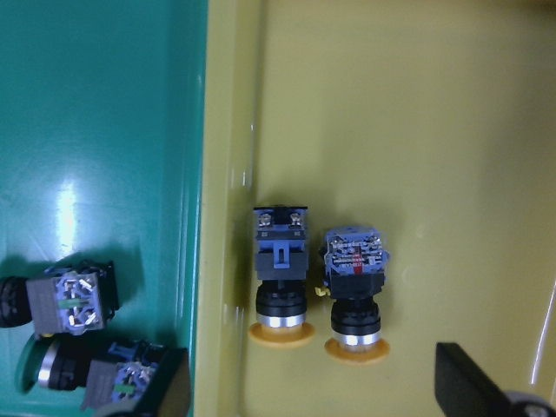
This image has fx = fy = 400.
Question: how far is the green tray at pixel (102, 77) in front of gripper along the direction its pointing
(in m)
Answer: 0.083 m

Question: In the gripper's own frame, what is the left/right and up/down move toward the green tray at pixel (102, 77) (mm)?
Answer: left 113 mm and up 124 mm

